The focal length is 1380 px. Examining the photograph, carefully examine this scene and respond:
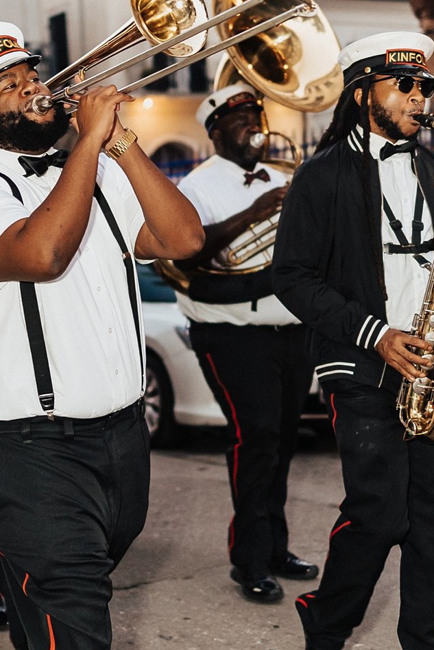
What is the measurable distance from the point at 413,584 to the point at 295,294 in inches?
37.2

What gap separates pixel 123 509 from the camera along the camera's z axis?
3.33m

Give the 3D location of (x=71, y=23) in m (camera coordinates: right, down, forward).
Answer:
(-3.53, -7.34, 33.19)

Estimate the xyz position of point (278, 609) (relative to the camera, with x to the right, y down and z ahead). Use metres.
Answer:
(0.24, 1.14, 5.60)

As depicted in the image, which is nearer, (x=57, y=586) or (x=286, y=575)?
(x=57, y=586)

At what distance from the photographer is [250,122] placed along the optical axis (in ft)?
19.8

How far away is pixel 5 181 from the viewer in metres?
3.28

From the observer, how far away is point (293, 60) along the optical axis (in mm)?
6148

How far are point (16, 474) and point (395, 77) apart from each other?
1841 millimetres

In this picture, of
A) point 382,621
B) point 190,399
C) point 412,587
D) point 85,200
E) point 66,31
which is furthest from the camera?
point 66,31

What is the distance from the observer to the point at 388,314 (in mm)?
4277

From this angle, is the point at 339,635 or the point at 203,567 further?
the point at 203,567

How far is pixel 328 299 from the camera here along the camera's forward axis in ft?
13.9

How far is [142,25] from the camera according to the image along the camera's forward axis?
340cm

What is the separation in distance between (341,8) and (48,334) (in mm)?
34390

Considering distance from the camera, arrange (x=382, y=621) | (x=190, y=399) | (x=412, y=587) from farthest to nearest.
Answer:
(x=190, y=399), (x=382, y=621), (x=412, y=587)

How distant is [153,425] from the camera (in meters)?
9.78

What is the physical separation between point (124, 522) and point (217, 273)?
8.32 feet

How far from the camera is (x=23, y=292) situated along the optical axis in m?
3.20

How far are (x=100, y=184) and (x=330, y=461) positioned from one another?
5.87 meters

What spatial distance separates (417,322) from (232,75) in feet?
8.25

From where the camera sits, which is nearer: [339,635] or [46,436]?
[46,436]

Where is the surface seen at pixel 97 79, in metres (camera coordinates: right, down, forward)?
(-0.28, -0.58, 3.22)
